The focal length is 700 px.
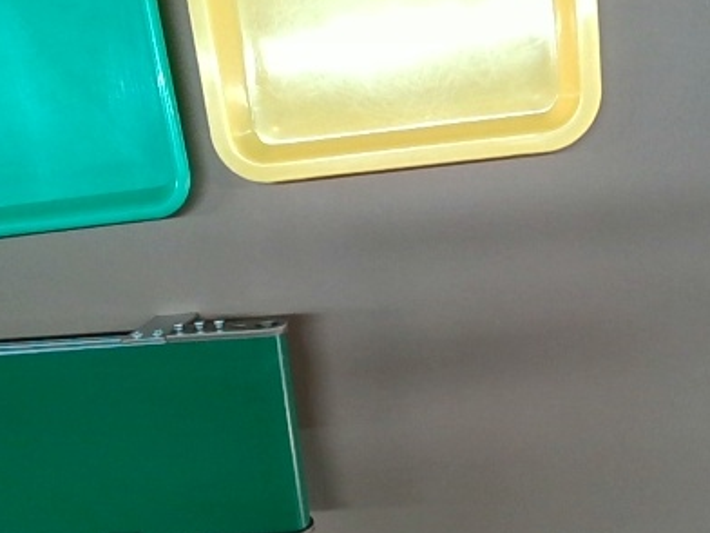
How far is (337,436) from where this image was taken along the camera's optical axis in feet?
1.833

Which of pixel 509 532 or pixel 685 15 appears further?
pixel 509 532

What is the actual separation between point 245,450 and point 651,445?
30.8 cm

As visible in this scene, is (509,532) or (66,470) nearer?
(66,470)

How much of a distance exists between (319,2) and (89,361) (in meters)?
0.295

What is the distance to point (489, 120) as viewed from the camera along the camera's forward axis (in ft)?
1.602

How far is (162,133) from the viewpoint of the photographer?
20.72 inches

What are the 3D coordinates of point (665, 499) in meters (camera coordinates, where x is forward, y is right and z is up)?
(0.528, 0.246, -0.184)

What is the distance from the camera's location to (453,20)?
1.579 ft

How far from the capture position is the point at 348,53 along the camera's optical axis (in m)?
0.496

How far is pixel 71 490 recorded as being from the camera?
1.712 feet

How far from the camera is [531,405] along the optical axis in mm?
529

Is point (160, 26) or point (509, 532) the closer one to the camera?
point (160, 26)

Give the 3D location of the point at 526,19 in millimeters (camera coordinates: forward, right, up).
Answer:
(474, 116, 167)

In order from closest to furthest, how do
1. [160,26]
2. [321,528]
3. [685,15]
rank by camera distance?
[685,15], [160,26], [321,528]

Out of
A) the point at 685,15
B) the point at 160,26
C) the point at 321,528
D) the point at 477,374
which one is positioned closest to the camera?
the point at 685,15

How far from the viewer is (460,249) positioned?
1.684 feet

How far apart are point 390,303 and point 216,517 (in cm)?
20.2

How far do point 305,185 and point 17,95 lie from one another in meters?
0.224

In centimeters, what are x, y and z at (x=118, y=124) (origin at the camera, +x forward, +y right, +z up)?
(53.1, -17.2, 10.4)

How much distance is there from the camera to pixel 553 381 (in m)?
0.523

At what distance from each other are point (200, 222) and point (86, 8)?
0.553ft

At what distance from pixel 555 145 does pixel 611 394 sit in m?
0.195
